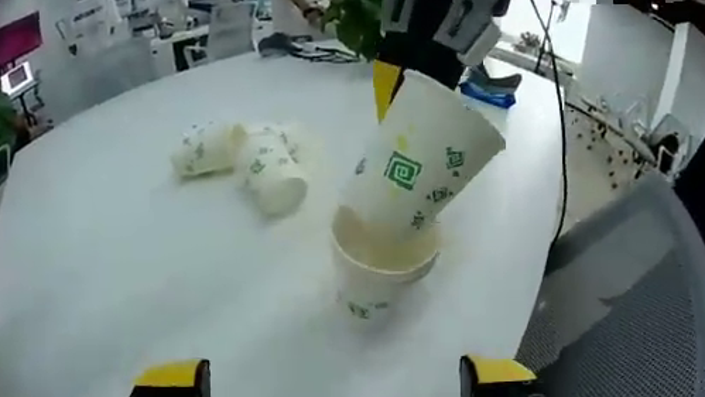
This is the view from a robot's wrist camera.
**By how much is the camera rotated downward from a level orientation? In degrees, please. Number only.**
38

